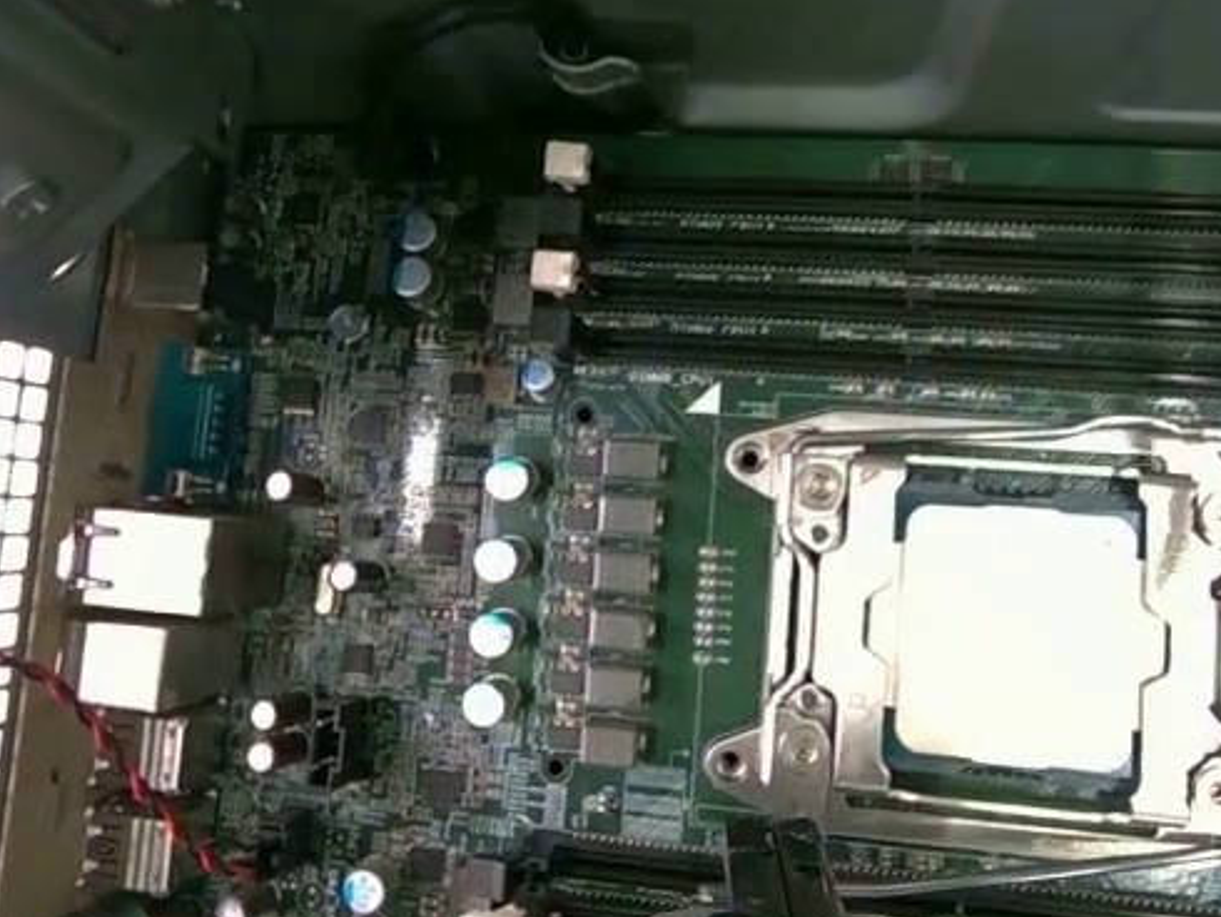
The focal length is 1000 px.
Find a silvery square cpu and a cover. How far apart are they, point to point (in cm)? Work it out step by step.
Silvery square cpu: at (1020, 639), depth ≈ 16.7 cm
Cover: at (1214, 619), depth ≈ 16.6 cm
Difference across the image ≈ 3.3 cm
Depth difference = 16.7 - 16.6 = 0.1 cm
Distance = sqrt(difference across the image^2 + depth difference^2) = sqrt(3.3^2 + 0.1^2) = 3.3 cm
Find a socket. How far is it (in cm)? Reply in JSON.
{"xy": [843, 639], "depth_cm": 17.3}
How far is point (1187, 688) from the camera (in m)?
0.164
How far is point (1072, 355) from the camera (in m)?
0.177
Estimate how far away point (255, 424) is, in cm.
19.9
